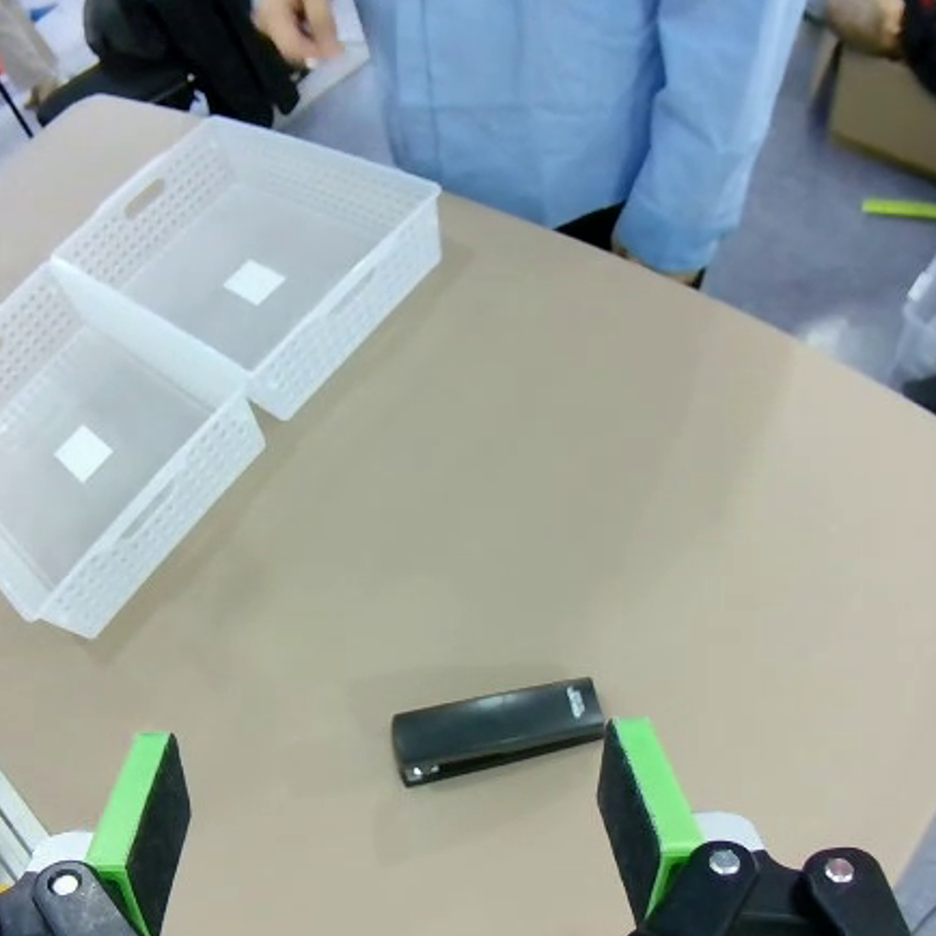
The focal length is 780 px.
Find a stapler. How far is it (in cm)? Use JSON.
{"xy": [503, 730], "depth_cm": 40.2}
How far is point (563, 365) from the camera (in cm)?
54.4
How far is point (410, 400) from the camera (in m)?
0.56
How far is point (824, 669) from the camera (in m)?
0.41
